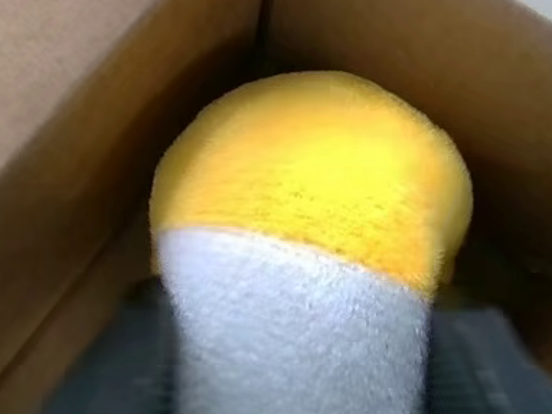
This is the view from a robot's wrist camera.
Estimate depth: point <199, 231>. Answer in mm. 82
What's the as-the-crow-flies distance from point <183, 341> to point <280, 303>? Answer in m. 0.014
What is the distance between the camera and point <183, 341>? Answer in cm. 7.5
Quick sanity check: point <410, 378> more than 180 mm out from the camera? nope
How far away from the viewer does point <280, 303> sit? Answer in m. 0.074
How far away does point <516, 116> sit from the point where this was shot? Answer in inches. 3.5
